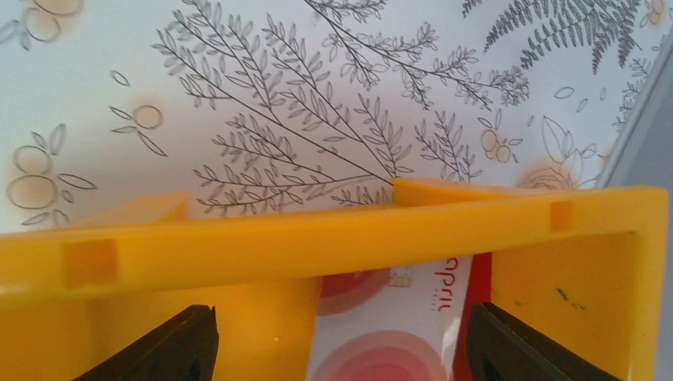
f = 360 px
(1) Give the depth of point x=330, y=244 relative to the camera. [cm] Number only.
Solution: 6.2
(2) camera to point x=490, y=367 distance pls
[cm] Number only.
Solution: 8.4
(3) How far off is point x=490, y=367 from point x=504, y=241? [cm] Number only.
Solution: 3.4
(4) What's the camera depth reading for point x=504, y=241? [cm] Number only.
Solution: 7.2
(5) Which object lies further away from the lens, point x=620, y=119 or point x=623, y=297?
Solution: point x=620, y=119
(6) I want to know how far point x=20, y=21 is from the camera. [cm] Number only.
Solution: 10.8
